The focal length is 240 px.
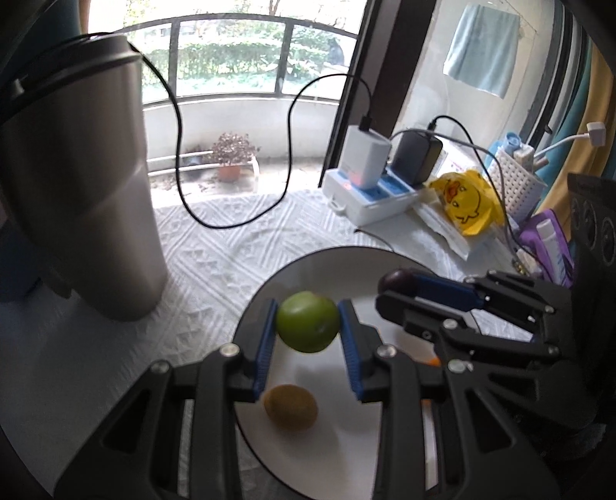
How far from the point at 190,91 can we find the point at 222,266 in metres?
1.639

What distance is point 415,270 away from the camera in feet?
0.470

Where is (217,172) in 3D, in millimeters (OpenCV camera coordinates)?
(-580, -504, 1429)

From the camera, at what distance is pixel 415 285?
0.137 meters

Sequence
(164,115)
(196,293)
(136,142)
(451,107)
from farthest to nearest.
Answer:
(451,107)
(164,115)
(196,293)
(136,142)

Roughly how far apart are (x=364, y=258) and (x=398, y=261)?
29 mm

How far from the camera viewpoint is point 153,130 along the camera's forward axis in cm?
119.2

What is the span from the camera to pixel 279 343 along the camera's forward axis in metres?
0.138

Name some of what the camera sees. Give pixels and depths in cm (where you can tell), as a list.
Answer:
- brownish-yellow small fruit (291, 412): 9.4 cm
- patterned white cloth (231, 262): 18.1 cm
- white plate (327, 269): 16.5 cm
- round green fruit (308, 326): 10.2 cm
- white basket (512, 181)
- tall steel tumbler (77, 192)

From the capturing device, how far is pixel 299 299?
0.111m

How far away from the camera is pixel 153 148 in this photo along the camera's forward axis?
1275 millimetres

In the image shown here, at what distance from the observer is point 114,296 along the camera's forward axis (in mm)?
104

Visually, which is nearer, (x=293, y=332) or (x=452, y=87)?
(x=293, y=332)

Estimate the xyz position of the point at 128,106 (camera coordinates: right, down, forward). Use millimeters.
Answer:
(-72, -58, 62)

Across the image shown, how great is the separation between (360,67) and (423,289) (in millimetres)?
302

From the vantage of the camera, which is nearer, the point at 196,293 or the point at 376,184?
the point at 196,293

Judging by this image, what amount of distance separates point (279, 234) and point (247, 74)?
64.73 inches

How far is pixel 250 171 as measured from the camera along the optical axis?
1499 mm
